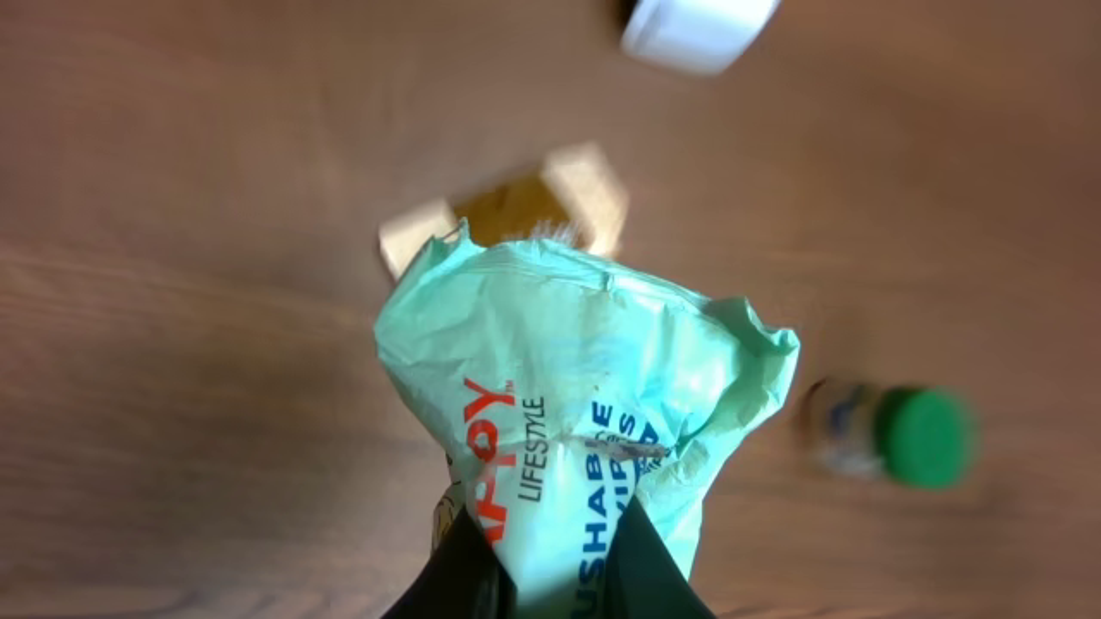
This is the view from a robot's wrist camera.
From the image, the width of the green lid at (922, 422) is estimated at 6 cm.
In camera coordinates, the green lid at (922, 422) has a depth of 35 cm.
